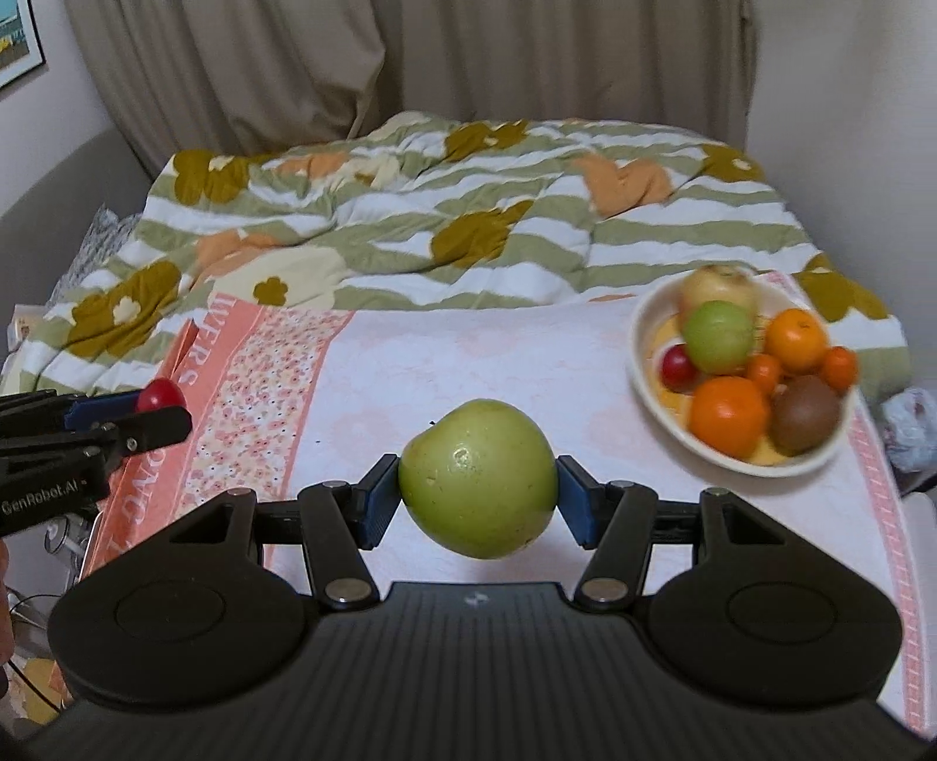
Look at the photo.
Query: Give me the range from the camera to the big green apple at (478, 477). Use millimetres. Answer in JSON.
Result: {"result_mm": 118}
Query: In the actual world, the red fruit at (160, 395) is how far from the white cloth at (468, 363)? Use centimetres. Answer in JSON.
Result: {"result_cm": 23.5}
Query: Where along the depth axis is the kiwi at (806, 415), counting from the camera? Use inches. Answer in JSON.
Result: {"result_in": 9.4}
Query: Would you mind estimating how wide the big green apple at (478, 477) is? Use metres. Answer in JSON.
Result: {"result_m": 0.047}
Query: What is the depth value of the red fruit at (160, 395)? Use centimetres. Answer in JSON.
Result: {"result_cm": 17.3}
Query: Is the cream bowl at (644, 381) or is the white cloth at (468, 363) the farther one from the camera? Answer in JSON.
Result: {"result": "white cloth"}
